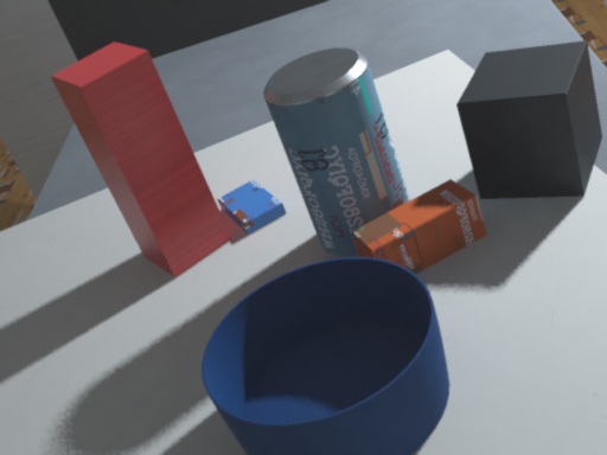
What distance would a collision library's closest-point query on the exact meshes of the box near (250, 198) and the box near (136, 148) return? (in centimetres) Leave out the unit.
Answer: 1.1
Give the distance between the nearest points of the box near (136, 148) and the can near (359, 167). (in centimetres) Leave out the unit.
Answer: 7.5
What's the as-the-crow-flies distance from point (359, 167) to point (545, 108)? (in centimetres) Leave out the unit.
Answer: 11.5
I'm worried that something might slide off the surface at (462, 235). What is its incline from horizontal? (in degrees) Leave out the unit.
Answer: 90
